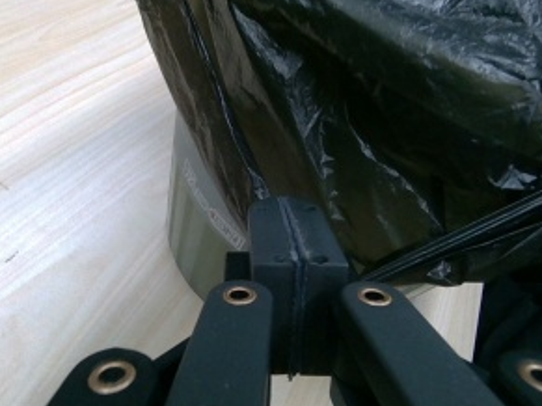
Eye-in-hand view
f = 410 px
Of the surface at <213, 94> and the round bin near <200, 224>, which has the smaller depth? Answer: surface at <213, 94>
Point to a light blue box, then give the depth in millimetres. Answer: Not in frame.
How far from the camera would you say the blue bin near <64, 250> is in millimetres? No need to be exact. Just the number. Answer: Not in this picture.
